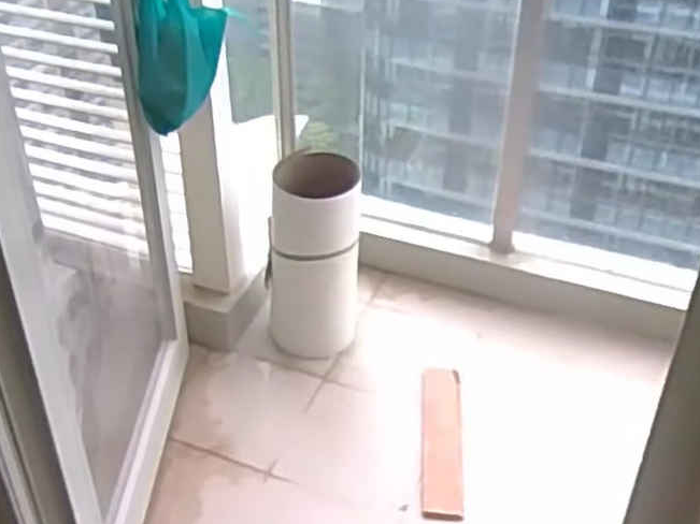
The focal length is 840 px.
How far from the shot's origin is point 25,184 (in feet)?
3.310

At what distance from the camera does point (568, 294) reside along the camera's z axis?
84.68 inches

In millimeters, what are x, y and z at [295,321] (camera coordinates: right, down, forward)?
(-131, 141, 2010)

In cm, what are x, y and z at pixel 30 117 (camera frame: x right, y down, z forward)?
(-70.6, -31.9, 180.9)

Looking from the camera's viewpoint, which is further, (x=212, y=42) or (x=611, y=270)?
(x=611, y=270)

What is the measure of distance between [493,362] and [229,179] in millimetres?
761

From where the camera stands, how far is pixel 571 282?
2.114 metres

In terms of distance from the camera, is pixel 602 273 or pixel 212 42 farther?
pixel 602 273

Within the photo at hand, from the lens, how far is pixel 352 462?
1820mm

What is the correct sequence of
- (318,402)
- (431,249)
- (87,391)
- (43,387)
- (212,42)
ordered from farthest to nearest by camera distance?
1. (431,249)
2. (318,402)
3. (212,42)
4. (87,391)
5. (43,387)

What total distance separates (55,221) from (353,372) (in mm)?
812

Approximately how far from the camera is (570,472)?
1773 mm

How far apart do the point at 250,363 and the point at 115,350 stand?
60.4 cm

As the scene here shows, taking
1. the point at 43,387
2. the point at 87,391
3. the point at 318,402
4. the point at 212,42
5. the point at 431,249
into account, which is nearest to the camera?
the point at 43,387

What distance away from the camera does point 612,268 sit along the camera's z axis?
2.124m

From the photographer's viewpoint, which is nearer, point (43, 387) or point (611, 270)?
point (43, 387)

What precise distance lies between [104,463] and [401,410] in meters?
0.719

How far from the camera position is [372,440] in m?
1.860

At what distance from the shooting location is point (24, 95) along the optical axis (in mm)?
1794

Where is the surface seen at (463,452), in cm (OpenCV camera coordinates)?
(23.9, 40.2, 183.6)

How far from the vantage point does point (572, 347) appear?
6.904 feet

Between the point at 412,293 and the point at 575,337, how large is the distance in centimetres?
41.6

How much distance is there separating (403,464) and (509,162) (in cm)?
80.9
